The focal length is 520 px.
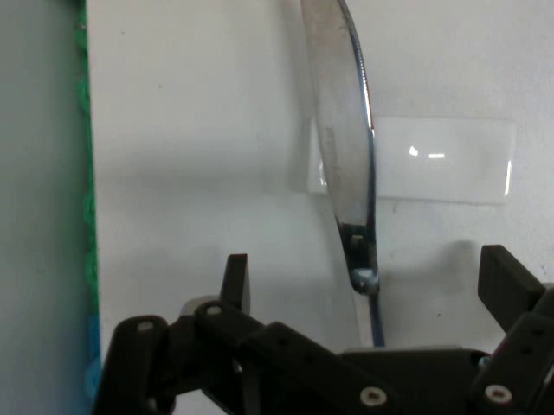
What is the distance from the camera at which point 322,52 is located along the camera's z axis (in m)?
0.195

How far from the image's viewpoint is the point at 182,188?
0.233 meters

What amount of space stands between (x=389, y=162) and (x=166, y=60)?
0.108 m

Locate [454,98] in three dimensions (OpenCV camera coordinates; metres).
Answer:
(0.070, -0.043, 0.209)

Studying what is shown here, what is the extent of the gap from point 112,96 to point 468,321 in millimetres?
181

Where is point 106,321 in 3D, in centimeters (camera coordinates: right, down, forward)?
(-7.9, 5.3, 24.4)

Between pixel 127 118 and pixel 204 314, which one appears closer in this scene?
pixel 204 314

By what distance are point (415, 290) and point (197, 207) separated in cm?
9.9

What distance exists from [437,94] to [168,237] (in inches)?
5.11

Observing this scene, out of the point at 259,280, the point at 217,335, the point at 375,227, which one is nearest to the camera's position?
the point at 217,335

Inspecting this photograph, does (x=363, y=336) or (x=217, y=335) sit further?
(x=363, y=336)

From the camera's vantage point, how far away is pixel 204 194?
0.231m

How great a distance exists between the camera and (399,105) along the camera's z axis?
0.213 meters

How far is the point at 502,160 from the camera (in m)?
0.198

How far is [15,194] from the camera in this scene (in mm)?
272

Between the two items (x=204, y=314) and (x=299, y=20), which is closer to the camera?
(x=204, y=314)

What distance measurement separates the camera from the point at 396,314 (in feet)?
0.709

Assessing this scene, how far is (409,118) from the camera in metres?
0.204

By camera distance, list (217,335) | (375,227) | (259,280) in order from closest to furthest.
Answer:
1. (217,335)
2. (375,227)
3. (259,280)

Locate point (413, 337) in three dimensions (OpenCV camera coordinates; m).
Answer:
(0.055, 0.054, 0.215)

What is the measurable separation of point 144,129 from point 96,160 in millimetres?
28

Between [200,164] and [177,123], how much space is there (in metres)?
0.021

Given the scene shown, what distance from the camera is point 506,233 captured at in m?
0.207
